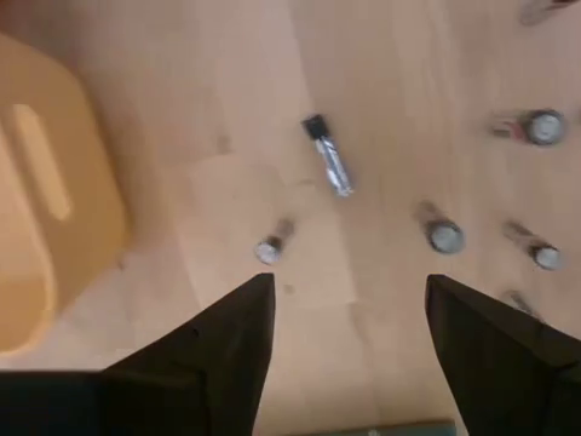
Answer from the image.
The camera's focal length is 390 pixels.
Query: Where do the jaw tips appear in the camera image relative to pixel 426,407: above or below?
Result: above
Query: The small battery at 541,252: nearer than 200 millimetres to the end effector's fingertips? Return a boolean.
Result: true
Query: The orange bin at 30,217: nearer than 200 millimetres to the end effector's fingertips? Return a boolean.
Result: true
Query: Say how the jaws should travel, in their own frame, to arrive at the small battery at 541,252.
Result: right: 103 millimetres, down: 28 millimetres, forward: 89 millimetres
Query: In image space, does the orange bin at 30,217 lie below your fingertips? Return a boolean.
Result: false
